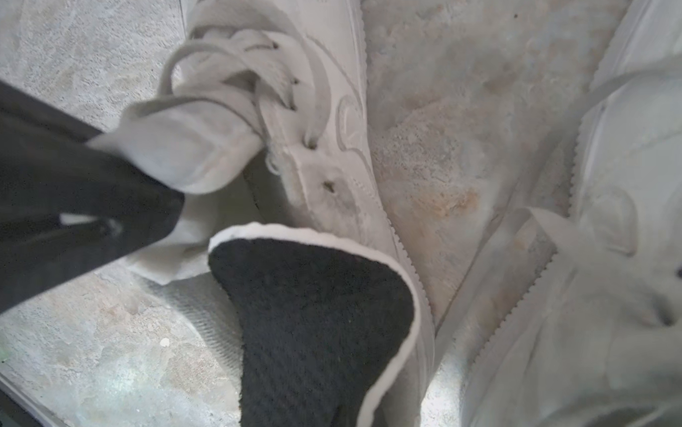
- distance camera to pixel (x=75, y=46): 10.8 in
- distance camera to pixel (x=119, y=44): 10.3 in
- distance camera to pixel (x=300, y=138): 4.3 in
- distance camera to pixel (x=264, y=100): 4.1 in
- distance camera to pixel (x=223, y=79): 4.1 in
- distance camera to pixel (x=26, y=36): 11.4 in
